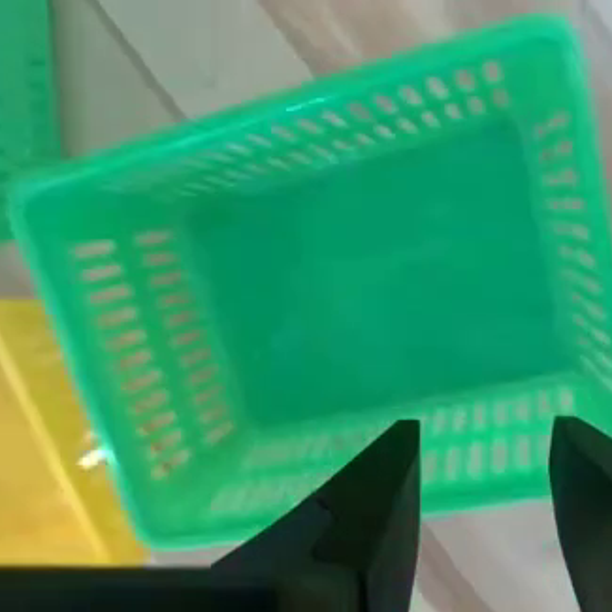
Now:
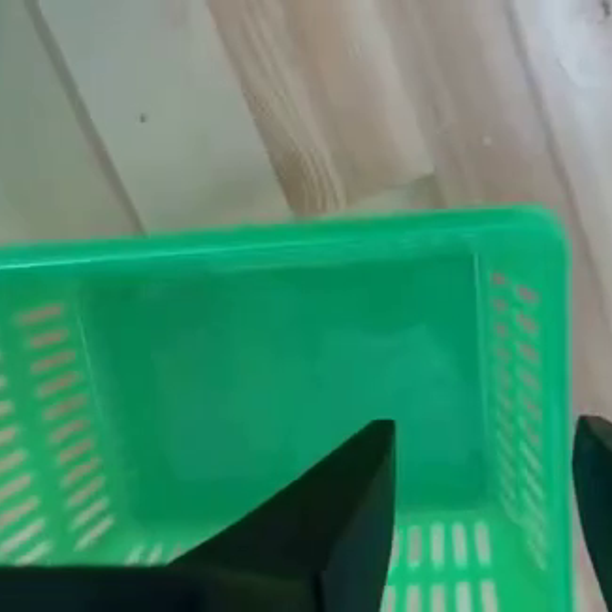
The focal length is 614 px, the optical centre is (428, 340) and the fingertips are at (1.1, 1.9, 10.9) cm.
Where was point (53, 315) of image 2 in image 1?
[162, 241]
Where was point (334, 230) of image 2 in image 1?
[353, 79]
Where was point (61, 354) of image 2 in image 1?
[175, 274]
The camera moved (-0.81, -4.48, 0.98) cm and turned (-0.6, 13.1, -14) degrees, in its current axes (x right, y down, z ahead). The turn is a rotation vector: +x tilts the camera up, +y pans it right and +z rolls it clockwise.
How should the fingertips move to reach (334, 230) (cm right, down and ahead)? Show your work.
Same point in image 1: (353, 79)
Lens distortion: small
Corrected for the turn = (353, 79) rotated by (0.6, -13.1, 14) degrees = (276, 31)
Parallax in y = 31 - 230 = -199 px
Pixels from centre = 31 - 340 = -309 px
Depth = (focal length · move down - pixels from centre · move ahead) / parallax = (614 · (-4.48) - (-309) · 0.98) / (-199) = (-2750.72 - (-302.82)) / (-199) = -2447.9 / (-199) = 12.3 cm
Right of the camera = (x - centre x) · depth / focal length = (334 - 428) · 12.3 / 614 = -1.9 cm
Down from the camera = (y - centre y) · depth / focal length = (230 - 340) · 12.3 / 614 = -2.2 cm
Offset = (right, down, depth) - fingertips = (-1.9, -2.2, 12.3) - (1.1, 1.9, 10.9) = (-3.0, -4.1, 1.4) cm
If I closed now, would that point be between the fingertips? no
